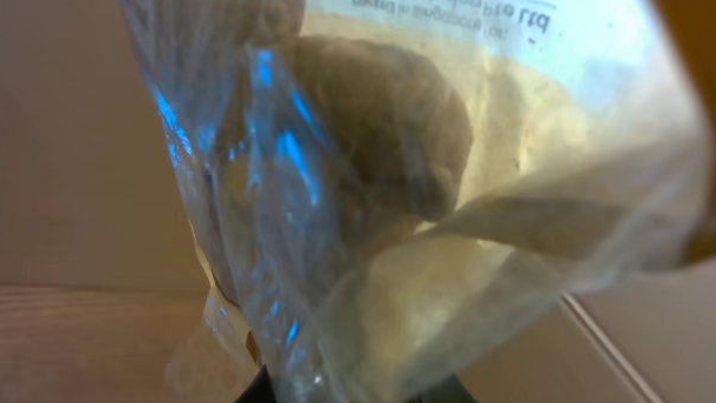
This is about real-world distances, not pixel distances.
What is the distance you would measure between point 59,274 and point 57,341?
0.080 meters

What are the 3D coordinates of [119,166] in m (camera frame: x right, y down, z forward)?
(-0.225, -0.033, 0.355)

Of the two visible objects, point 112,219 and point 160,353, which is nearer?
point 112,219

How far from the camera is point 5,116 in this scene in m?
0.275

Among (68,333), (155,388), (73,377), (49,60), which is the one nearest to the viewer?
(49,60)

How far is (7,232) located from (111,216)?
8.1 centimetres

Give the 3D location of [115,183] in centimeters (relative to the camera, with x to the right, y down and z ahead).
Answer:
(-23.6, -1.7, 36.7)

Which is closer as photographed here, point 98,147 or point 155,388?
point 98,147

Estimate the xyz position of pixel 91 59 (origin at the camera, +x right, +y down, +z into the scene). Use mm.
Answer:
(-197, -105, 276)

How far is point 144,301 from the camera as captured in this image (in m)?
0.481

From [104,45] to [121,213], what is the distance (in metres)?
0.188

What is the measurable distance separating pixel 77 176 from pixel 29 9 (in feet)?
0.493

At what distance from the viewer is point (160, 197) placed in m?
0.410

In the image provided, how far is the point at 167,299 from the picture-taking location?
51.3 centimetres

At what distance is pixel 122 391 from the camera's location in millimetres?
388

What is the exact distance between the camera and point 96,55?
10.88 inches

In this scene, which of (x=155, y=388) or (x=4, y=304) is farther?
(x=155, y=388)

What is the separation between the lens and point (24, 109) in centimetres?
27.8

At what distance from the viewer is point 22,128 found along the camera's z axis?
28.7cm

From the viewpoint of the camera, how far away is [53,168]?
0.323 metres

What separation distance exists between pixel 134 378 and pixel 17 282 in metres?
0.152

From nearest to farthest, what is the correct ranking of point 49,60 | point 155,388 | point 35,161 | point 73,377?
point 49,60, point 35,161, point 73,377, point 155,388

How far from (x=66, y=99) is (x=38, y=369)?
0.247 metres
